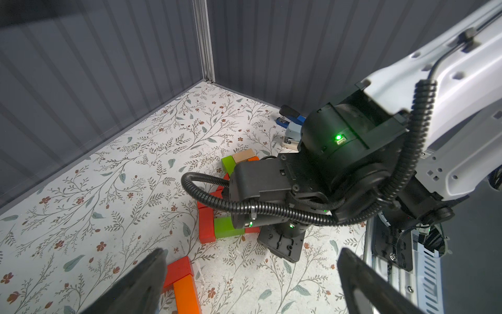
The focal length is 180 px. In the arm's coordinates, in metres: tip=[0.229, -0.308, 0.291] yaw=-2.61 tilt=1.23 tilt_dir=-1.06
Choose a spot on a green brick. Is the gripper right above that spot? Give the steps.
Green brick: pixel (223, 227)
Where the gripper would land: (244, 310)
Gap right in the picture ≈ -0.044 m
Gap up in the picture ≈ 0.119 m
Picture right, in the arm's axes = (cos(yaw), sin(yaw)) = (cos(-2.61), sin(-2.61)) = (-0.862, -0.507)
Picture up, in the arm's axes = (-sin(yaw), cos(yaw)) = (0.507, -0.862)
Move = gap right × picture right + gap up × picture up = -0.044 × (-0.862, -0.507) + 0.119 × (0.507, -0.862) = (0.098, -0.080) m
Target = tip + move = (0.229, -0.308) + (0.098, -0.080) = (0.327, -0.388) m
Distance to move = √(0.098² + (-0.080)²) = 0.127 m
Lined up (within 0.02 m)? 0.127 ≥ 0.02, so no
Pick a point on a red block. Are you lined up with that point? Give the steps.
Red block: pixel (180, 268)
Where the gripper would land: (244, 310)
Gap right in the picture ≈ -0.111 m
Gap up in the picture ≈ 0.049 m
Picture right, in the arm's axes = (cos(yaw), sin(yaw)) = (cos(-2.61), sin(-2.61)) = (-0.862, -0.507)
Picture up, in the arm's axes = (-sin(yaw), cos(yaw)) = (0.507, -0.862)
Move = gap right × picture right + gap up × picture up = -0.111 × (-0.862, -0.507) + 0.049 × (0.507, -0.862) = (0.121, 0.014) m
Target = tip + move = (0.229, -0.308) + (0.121, 0.014) = (0.350, -0.294) m
Distance to move = √(0.121² + 0.014²) = 0.122 m
Lined up (within 0.02 m)? 0.122 ≥ 0.02, so no
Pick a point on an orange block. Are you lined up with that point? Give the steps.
Orange block: pixel (185, 290)
Where the gripper would land: (244, 310)
Gap right in the picture ≈ -0.095 m
Gap up in the picture ≈ 0.021 m
Picture right, in the arm's axes = (cos(yaw), sin(yaw)) = (cos(-2.61), sin(-2.61)) = (-0.862, -0.507)
Picture up, in the arm's axes = (-sin(yaw), cos(yaw)) = (0.507, -0.862)
Move = gap right × picture right + gap up × picture up = -0.095 × (-0.862, -0.507) + 0.021 × (0.507, -0.862) = (0.093, 0.030) m
Target = tip + move = (0.229, -0.308) + (0.093, 0.030) = (0.322, -0.278) m
Distance to move = √(0.093² + 0.030²) = 0.098 m
Lined up (within 0.02 m)? 0.098 ≥ 0.02, so no
